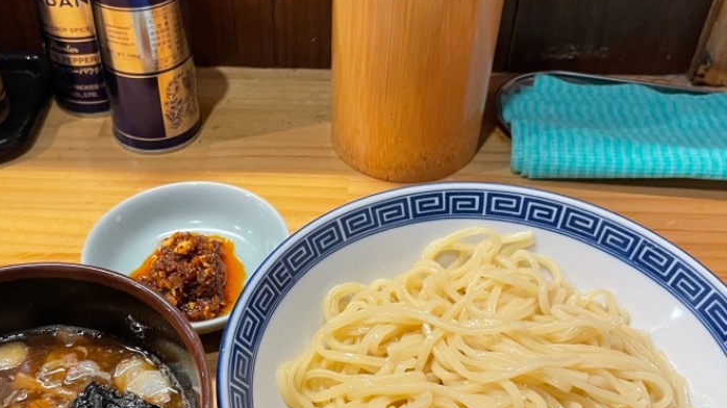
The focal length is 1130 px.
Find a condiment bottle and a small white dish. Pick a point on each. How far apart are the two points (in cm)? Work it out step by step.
Condiment bottle: pixel (143, 36), depth ≈ 54.5 cm
Small white dish: pixel (186, 215), depth ≈ 55.6 cm
Offset in the image plane ≈ 8.8 cm
Depth offset = 55.6 - 54.5 = 1.1 cm
Straight-line distance = sqrt(offset in the image plane^2 + depth offset^2) = sqrt(8.8^2 + 1.1^2) = 8.9 cm
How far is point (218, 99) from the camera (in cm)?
62.8
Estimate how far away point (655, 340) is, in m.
0.475
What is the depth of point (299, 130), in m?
0.607
